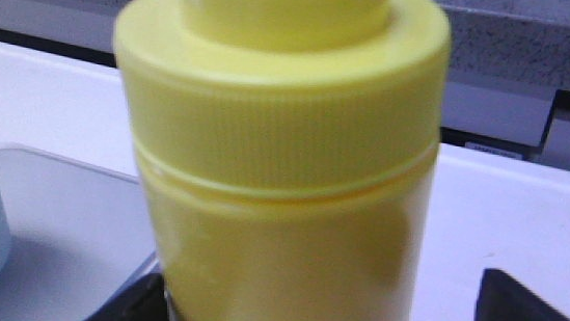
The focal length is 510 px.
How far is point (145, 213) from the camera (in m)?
0.24
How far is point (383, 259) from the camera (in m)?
0.11
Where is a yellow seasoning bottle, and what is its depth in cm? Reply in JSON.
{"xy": [285, 70], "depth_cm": 7.6}
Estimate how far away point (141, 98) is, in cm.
8.5
